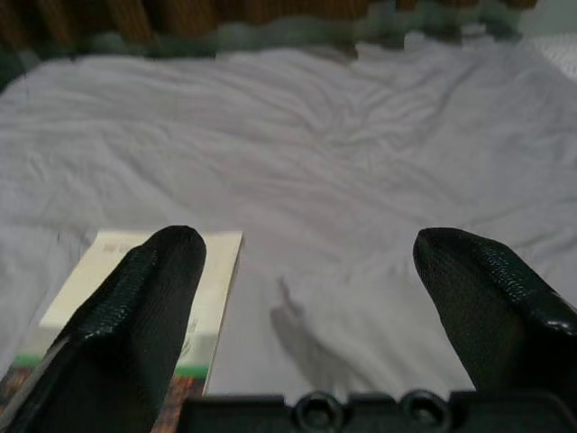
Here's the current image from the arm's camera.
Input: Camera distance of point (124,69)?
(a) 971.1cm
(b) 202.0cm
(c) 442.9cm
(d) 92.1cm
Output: (d)
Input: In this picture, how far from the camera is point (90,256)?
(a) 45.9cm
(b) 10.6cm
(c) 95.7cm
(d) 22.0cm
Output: (a)
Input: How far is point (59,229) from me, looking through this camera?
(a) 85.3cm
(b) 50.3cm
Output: (b)
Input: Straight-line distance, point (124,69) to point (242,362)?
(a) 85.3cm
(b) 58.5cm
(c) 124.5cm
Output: (a)
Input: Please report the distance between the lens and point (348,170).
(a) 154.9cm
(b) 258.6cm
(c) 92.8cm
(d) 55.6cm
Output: (d)
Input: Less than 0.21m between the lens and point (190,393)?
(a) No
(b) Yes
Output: (a)
